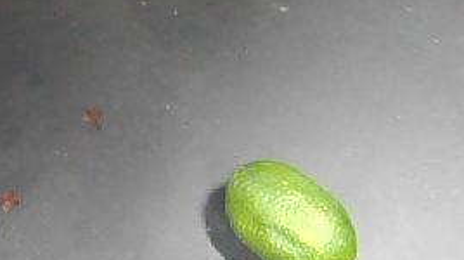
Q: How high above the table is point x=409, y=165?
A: About 0 mm.
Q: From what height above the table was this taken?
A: About 478 mm.
